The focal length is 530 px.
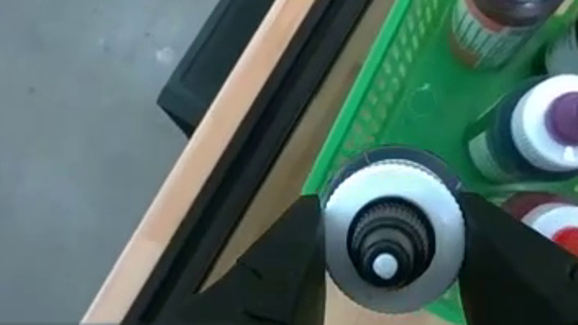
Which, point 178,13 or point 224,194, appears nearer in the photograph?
point 224,194

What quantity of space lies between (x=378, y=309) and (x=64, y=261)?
1.180 m

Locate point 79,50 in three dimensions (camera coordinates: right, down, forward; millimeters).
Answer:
(-447, -244, 1180)

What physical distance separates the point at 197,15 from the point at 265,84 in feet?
3.139

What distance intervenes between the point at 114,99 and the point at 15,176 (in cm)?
26.4

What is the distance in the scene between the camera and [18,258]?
1180 mm

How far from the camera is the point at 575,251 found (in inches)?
5.17

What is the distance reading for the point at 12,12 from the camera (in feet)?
3.986

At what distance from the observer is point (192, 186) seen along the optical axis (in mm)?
251

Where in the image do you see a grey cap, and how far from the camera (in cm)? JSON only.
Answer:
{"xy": [389, 228], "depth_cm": 8.9}

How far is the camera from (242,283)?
7.1cm

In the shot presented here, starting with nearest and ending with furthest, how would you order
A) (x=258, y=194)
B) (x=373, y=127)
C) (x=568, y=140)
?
1. (x=568, y=140)
2. (x=373, y=127)
3. (x=258, y=194)

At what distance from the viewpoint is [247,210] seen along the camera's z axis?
0.838ft

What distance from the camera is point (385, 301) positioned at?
0.092 m

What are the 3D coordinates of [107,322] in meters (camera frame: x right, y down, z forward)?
(-0.080, 0.071, 0.254)

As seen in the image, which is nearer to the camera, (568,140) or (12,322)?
(568,140)

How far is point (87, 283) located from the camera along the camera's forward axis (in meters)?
1.150

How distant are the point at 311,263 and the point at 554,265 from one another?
0.112ft
